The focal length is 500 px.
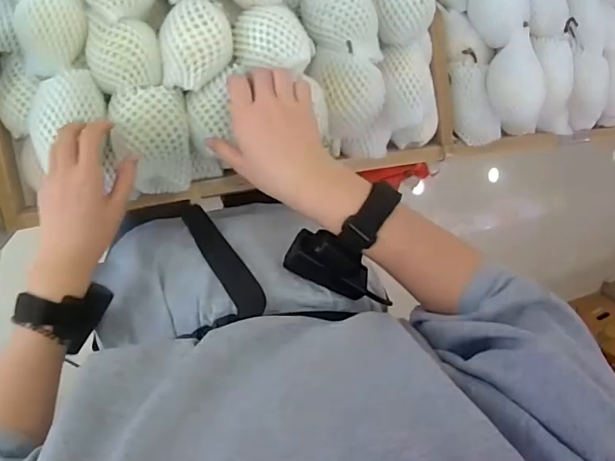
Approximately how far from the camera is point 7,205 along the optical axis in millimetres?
481

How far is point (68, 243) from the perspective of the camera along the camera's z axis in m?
0.363

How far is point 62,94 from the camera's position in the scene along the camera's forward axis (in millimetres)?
412

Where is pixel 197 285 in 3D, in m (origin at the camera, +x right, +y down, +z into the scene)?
(-0.089, 0.045, 0.392)

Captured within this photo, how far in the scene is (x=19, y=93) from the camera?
17.11 inches

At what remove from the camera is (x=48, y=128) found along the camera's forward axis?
1.353ft

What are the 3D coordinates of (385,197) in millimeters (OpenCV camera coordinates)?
(64, -26, 395)

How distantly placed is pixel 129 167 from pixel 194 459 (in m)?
0.280

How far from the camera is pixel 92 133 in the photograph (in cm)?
37.9

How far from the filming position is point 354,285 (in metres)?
0.405

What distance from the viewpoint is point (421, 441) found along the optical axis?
224 millimetres

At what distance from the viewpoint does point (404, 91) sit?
54.1 cm

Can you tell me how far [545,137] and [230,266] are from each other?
61.5 cm

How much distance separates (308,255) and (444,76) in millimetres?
375

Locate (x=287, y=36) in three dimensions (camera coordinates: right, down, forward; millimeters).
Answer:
(-9, -186, 456)
